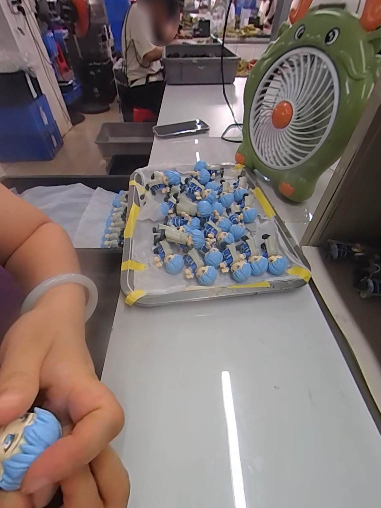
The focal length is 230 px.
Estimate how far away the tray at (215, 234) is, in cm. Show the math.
Edge pixels: (120, 266), (309, 266)
True size: about 32.8 cm
Size in pixels = 309 - 120 = 189 px
Depth = focal length * true size / size in pixels = 230 * 32.8 / 189 = 39.9 cm
